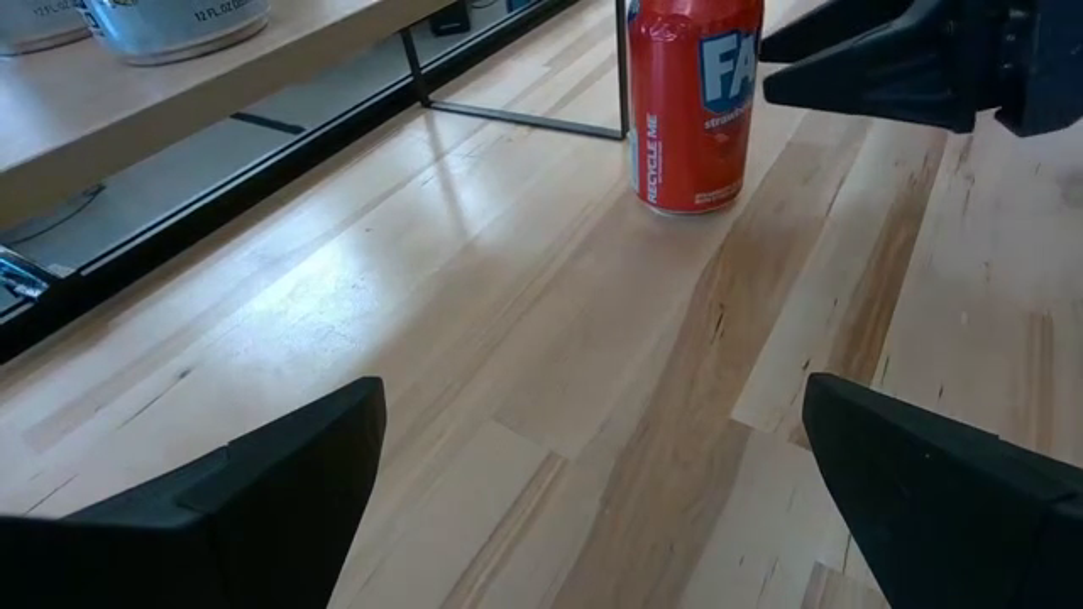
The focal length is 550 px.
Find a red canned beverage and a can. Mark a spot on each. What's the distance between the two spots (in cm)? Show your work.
Red canned beverage: at (694, 36), depth ≈ 25.6 cm
Can: at (156, 32), depth ≈ 17.0 cm
Offset across the image ≈ 19.7 cm
Depth offset = 25.6 − 17.0 = 8.6 cm
Straight-line distance = √(offset across the image² + depth offset²) = √(19.7² + 8.6²) = 21.5 cm
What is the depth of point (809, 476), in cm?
20.0
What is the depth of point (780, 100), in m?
0.248
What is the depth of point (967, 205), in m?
0.297
